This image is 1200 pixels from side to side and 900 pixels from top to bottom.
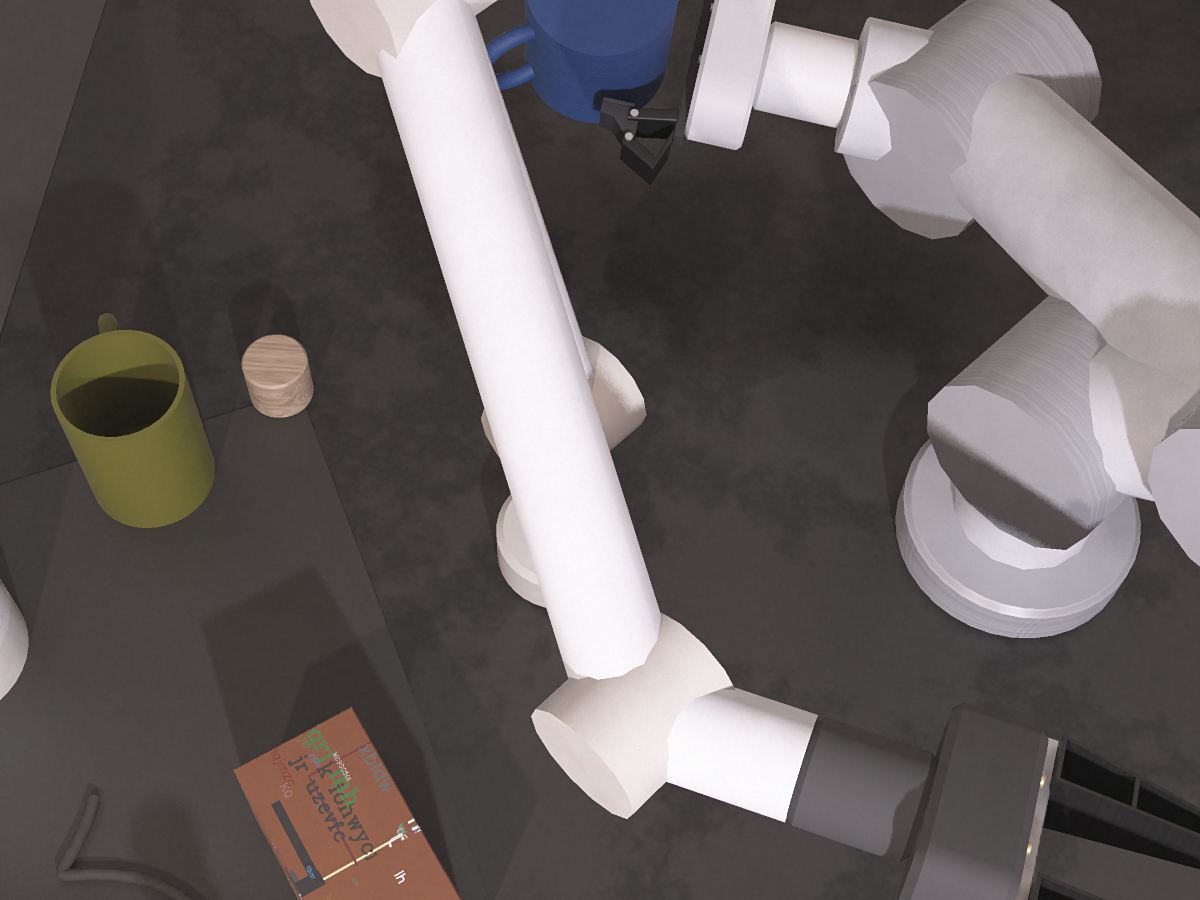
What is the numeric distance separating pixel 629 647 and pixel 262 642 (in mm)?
365

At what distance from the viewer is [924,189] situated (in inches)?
39.17

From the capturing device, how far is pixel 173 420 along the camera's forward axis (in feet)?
3.092

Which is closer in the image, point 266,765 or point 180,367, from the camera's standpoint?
point 266,765

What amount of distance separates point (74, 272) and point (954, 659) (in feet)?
1.972

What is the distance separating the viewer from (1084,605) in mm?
970

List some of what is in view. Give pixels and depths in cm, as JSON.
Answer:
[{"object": "cylinder", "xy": [277, 375], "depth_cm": 102.7}]

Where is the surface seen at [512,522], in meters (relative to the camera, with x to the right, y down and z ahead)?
(-0.050, 0.041, 0.984)

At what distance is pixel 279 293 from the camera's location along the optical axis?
110.2 centimetres

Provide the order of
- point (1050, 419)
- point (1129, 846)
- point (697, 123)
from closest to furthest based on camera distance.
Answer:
point (1129, 846)
point (1050, 419)
point (697, 123)

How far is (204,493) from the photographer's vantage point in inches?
40.17

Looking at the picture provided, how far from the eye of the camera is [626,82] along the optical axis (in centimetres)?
100.3

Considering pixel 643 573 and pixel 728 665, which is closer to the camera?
pixel 643 573

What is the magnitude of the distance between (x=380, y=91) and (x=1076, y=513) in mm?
583

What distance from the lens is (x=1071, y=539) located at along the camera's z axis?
87.3 centimetres

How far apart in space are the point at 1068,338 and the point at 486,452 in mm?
360

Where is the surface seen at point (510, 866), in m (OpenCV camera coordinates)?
(-0.048, 0.222, 0.919)

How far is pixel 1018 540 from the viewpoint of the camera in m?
0.954
